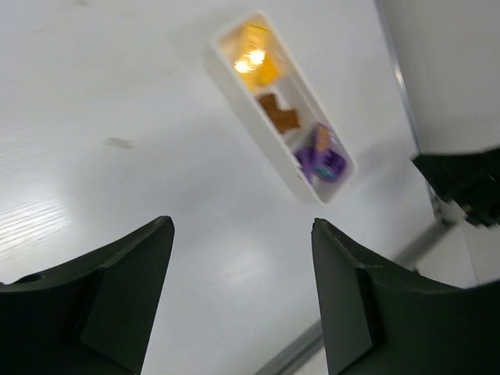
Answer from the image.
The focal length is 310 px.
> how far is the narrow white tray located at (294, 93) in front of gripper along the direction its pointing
32.7 centimeters
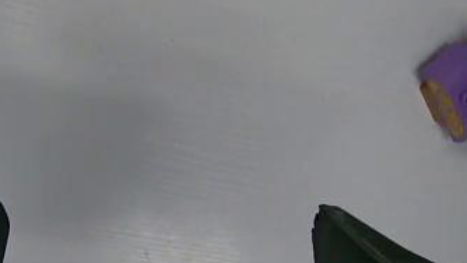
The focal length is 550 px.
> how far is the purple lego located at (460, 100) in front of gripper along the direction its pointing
16.4 centimeters
